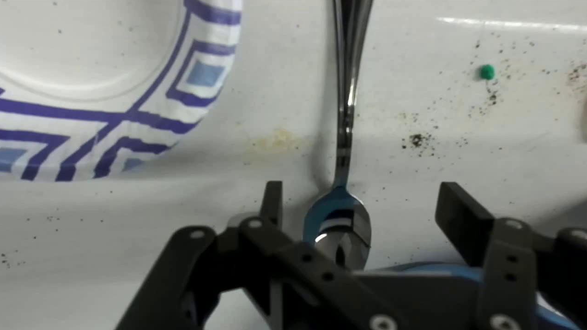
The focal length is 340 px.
Camera distance of the spot at (72, 208), in millimetres? Answer in a sentence. Looking through the camera, the spot at (72, 208) is about 189mm away.
the silver spoon near (341, 215) further than 90mm from cam Yes
What's the camera's distance to the spot at (492, 95), in millimetres? Answer in a sentence. Seen from the camera, the spot at (492, 95) lies at a depth of 176mm.
Say the depth of the spot at (372, 72). In millimetres, please. Answer in a sentence. Judging by eye, the spot at (372, 72) is 164mm from the camera.
